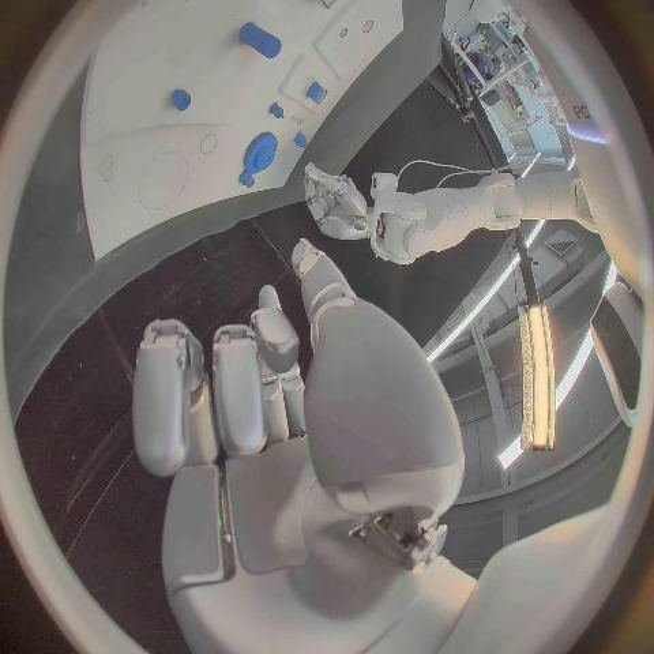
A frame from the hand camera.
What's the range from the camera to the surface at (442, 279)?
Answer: 1073 mm
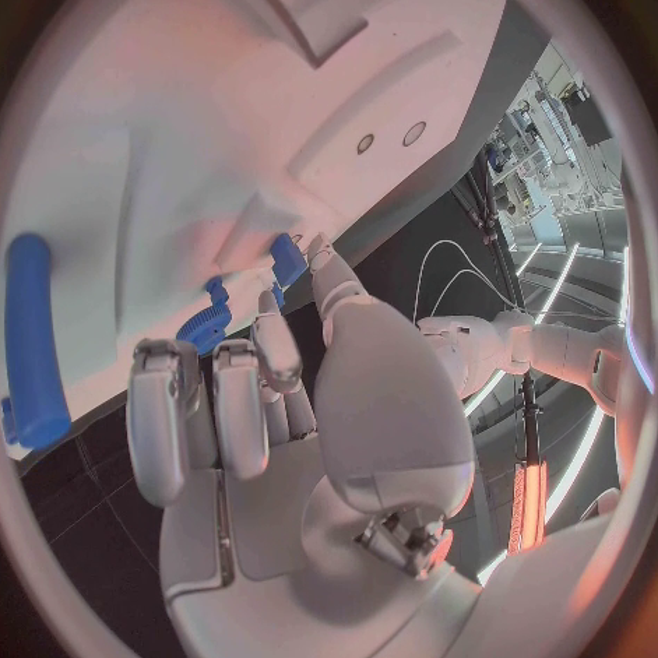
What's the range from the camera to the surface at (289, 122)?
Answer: 59 mm
